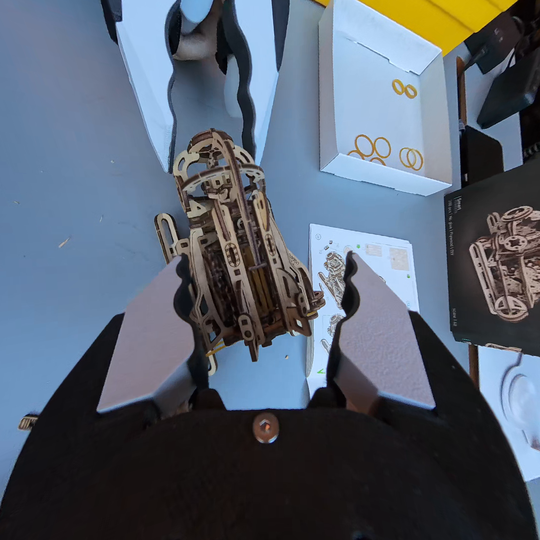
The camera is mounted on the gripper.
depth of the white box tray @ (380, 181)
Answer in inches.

about 10.5 inches

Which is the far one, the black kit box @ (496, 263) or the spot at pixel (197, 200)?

the black kit box @ (496, 263)

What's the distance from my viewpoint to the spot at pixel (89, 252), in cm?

about 16.7 centimetres

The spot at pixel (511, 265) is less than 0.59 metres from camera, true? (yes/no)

yes

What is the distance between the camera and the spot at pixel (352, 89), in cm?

about 27.7 centimetres

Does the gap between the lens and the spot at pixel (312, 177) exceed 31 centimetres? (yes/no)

no

